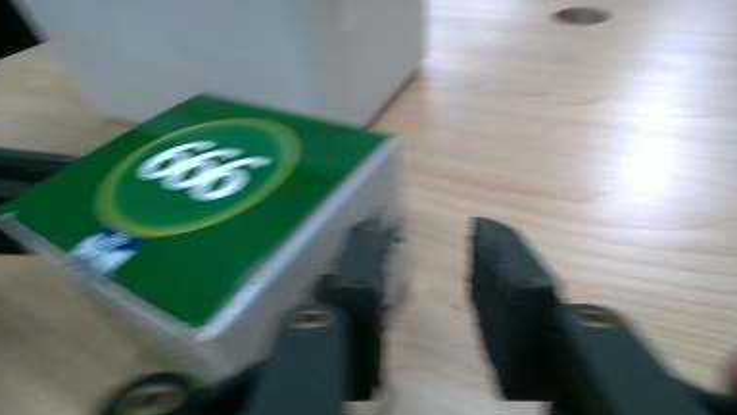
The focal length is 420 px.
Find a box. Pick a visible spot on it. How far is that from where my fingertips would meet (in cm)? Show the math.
Where the fingertips would meet: at (427, 254), depth: about 11.2 cm
Box: at (311, 58), depth: about 20.1 cm
Forward = object depth - fingertip depth = 20.1 - 11.2 = 8.9 cm
Right of the fingertips: about -4.9 cm
Down from the fingertips: about -9.0 cm
Distance = sqrt(forward^2 + right^2 + down^2) = sqrt(8.9^2 + (-4.9)^2 + (-9.0)^2) = 13.6 cm
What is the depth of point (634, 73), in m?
0.302
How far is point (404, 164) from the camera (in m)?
0.242
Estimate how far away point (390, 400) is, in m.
0.142
